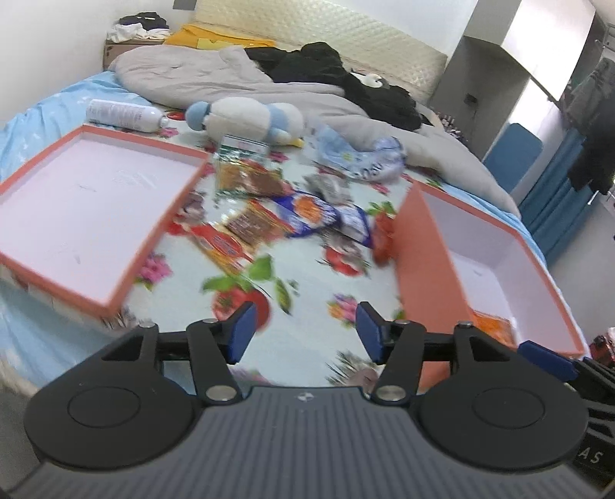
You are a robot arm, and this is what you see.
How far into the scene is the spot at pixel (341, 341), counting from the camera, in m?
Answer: roughly 0.328 m
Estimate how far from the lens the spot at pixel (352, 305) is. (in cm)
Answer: roughly 37.7 cm
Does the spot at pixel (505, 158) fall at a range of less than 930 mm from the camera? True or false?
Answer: false
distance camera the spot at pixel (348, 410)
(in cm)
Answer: roughly 5.3 cm
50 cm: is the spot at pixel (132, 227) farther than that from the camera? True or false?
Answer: false
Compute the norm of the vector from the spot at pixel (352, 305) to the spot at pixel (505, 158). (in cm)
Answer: roughly 187.4 cm
